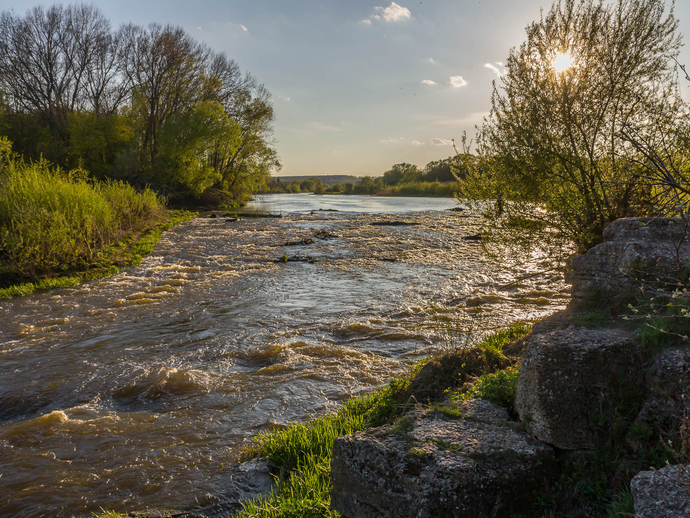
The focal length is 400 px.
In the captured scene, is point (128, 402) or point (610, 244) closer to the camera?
point (610, 244)

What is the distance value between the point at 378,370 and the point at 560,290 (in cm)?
688

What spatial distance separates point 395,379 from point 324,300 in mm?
5545

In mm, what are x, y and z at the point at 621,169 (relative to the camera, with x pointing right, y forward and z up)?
(4892, 6909, 1578)

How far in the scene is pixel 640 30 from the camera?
25.1 feet

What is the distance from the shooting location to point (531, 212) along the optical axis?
9.04 meters

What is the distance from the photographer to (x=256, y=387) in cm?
581

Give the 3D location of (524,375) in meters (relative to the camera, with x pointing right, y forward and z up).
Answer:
(1.42, 3.10, -0.91)

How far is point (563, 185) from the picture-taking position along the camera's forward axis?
8443mm

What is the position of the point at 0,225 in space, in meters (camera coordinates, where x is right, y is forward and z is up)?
(-9.52, 11.40, 0.93)

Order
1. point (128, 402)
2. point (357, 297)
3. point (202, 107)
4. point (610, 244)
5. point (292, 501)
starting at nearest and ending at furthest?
point (292, 501) < point (610, 244) < point (128, 402) < point (357, 297) < point (202, 107)

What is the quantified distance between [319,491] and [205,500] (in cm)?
110

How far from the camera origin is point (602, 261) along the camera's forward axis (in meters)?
4.34

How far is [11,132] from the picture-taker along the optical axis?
37.8 m

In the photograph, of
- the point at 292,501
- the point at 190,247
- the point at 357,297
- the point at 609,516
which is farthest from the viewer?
the point at 190,247

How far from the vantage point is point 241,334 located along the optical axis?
26.1 feet

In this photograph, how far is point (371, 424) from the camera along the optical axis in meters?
4.23

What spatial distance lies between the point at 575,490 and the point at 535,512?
0.99 ft

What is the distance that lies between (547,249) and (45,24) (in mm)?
48396

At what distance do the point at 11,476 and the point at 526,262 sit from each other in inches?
391

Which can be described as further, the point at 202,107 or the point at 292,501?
the point at 202,107

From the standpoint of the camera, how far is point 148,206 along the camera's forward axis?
23.5 m

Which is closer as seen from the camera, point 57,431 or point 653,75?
point 57,431
